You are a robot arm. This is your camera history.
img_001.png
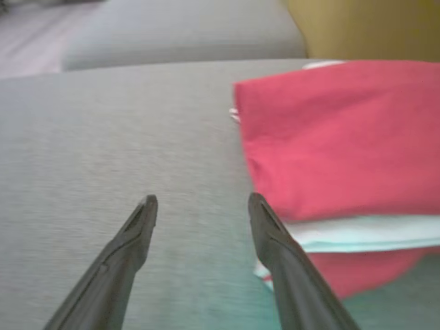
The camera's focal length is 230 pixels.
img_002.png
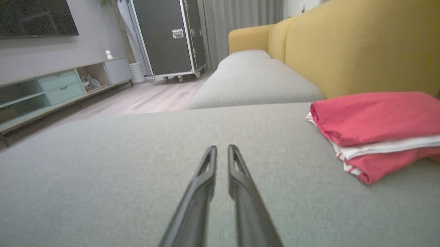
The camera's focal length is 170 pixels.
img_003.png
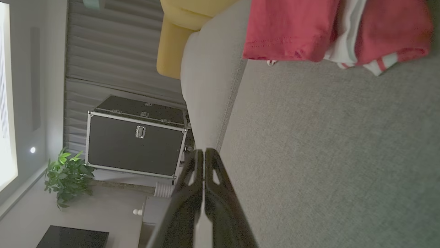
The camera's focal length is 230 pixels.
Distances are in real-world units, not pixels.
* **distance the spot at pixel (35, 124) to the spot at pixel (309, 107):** 418.5 cm
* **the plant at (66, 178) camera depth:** 290.2 cm
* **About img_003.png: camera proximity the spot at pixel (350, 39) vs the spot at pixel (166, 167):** the spot at pixel (350, 39)
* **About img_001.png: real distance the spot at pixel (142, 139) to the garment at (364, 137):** 17.0 cm
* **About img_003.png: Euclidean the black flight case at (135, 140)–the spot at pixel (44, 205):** 163.2 cm
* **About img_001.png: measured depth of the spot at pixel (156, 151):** 19.4 cm
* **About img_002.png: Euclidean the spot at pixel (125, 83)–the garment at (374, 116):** 364.8 cm
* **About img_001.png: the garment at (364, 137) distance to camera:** 14.9 cm
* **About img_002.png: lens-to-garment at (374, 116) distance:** 24.0 cm
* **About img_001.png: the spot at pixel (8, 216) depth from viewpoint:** 14.7 cm
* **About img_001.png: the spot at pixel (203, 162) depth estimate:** 18.7 cm
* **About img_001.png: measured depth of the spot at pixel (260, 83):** 18.0 cm
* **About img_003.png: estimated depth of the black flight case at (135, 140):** 268.8 cm
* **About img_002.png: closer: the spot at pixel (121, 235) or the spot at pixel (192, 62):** the spot at pixel (121, 235)
